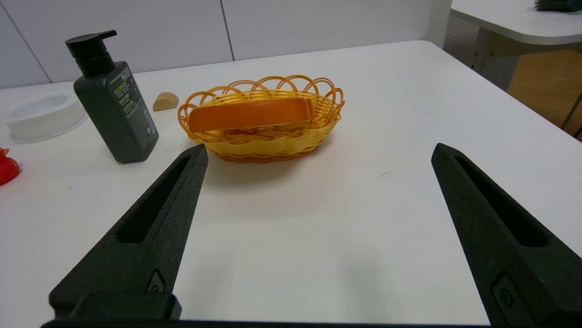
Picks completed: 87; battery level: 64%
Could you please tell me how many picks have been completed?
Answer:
So far, 87 picks have been completed.
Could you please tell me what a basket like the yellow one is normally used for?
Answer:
It is normally used for holding items such as fruit, bread or other small things.
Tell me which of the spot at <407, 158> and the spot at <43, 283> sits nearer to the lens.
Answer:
The spot at <43, 283>.
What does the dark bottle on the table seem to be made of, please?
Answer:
Plastic.
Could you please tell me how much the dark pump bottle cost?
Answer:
The photo can't show that.
